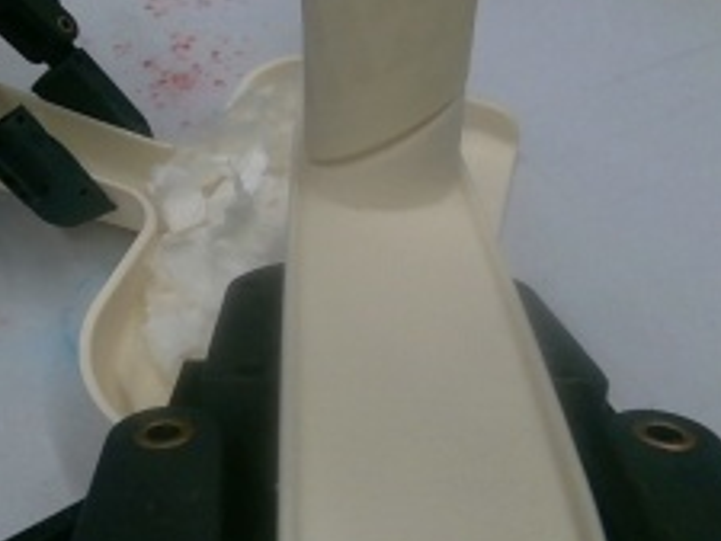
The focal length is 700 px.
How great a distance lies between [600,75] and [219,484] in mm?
308

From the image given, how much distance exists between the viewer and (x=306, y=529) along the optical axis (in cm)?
6.6

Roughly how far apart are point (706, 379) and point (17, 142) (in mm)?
212

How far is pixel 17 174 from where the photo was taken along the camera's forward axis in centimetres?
19.7

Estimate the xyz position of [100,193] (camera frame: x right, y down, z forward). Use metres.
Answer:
(-0.081, -0.024, 0.212)

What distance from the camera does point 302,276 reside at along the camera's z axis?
0.094m

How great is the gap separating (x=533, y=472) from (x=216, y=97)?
25.6 centimetres

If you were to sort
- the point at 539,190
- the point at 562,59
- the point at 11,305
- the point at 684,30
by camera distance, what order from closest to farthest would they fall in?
the point at 11,305, the point at 539,190, the point at 562,59, the point at 684,30

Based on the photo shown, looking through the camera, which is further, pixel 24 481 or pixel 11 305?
pixel 11 305

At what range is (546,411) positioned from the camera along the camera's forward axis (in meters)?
0.077

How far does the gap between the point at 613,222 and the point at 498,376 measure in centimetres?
19.5

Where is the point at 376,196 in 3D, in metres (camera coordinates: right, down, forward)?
(0.002, -0.011, 0.111)

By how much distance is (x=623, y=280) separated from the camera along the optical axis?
23.9cm

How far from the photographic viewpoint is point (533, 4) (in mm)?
368

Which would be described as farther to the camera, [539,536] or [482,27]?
[482,27]

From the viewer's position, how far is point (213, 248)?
203 mm

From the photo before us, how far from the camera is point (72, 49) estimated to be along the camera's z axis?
222mm

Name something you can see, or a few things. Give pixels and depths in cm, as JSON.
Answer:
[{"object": "dustpan", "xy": [104, 337], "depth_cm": 18.4}, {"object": "brush", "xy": [408, 449], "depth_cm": 7.3}]
